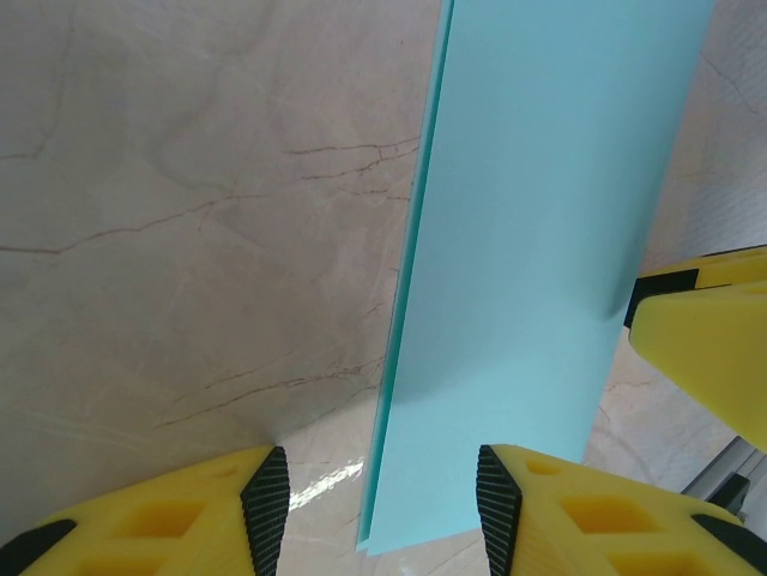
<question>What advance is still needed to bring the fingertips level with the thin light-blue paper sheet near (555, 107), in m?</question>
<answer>0.051 meters</answer>
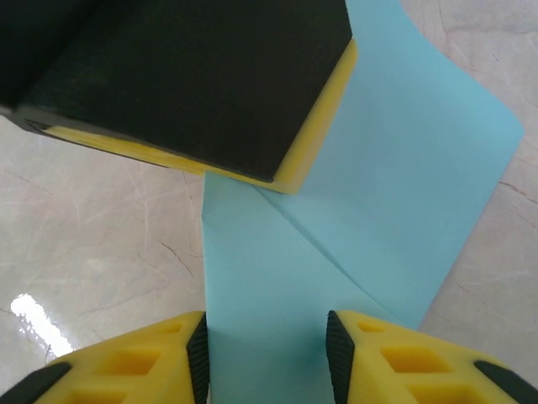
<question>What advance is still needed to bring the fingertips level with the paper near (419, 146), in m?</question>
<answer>0.064 meters</answer>
